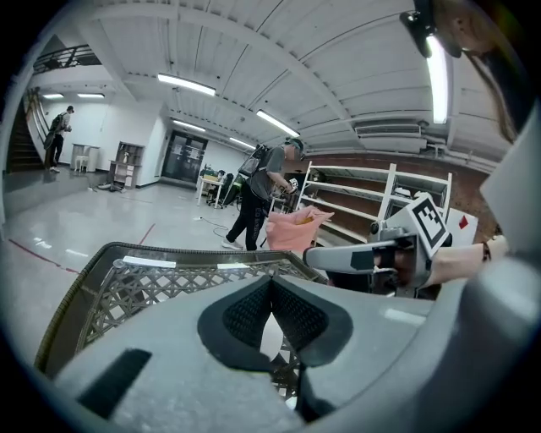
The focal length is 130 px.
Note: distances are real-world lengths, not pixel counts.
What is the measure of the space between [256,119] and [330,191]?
3.070 m

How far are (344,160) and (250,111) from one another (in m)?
3.025

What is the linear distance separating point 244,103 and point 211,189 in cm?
280.7

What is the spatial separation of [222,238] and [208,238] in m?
0.229

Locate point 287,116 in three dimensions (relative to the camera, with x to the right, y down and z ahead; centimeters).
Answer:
(45.1, -260.3, 290.9)

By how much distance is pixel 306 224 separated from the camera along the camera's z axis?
60.27 inches

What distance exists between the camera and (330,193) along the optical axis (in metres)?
3.460

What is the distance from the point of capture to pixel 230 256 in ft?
1.271

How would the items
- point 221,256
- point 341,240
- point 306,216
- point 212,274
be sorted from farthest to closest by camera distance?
point 341,240, point 306,216, point 221,256, point 212,274

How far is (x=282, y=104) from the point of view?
2469mm

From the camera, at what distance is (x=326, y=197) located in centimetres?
353.0

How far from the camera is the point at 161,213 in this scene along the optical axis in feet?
6.522

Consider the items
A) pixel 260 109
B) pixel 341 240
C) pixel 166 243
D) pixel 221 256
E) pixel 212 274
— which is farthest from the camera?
pixel 341 240

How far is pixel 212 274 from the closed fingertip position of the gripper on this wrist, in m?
0.274

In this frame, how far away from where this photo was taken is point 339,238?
296.9 centimetres

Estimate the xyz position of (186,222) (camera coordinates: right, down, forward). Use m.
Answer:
(-1.511, 0.168, 2.035)

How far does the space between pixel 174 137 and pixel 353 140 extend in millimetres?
6747

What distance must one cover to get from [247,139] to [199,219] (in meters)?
4.396

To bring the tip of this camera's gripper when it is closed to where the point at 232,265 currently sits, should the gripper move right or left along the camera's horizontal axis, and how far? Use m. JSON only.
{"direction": "left", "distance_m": 0.125}

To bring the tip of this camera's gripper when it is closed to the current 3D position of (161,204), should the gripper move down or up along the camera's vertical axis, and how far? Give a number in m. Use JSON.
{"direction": "up", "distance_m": 0.269}

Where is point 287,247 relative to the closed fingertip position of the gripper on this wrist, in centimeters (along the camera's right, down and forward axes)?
(19.9, 36.2, 141.0)

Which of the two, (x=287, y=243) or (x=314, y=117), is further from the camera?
(x=314, y=117)

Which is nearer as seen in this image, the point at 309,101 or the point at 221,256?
the point at 221,256

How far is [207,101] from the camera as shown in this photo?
279.3 cm

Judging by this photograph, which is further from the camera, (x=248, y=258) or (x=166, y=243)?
(x=166, y=243)

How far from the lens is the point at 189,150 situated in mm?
4697

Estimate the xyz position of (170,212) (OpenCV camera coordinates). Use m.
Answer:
(-2.025, -0.016, 2.179)
